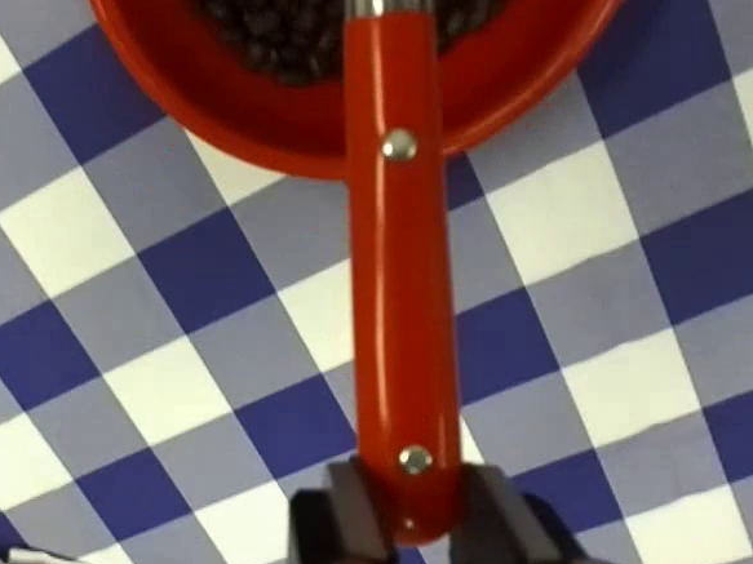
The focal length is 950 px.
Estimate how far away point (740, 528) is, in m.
0.41
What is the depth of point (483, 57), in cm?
30.5
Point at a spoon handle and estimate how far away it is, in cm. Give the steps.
Pixel: (403, 294)
Opposite edges: (351, 253), (447, 249)
Span in the image = √((447 - 351)² + (253 - 249)²) = 96 px
True span ≈ 1.6 cm
Distance from the camera = focal length · true span / span in the image = 950 · 1.6 / 96 = 15.8 cm
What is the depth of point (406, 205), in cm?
15.6
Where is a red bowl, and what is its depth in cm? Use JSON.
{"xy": [216, 120], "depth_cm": 29.7}
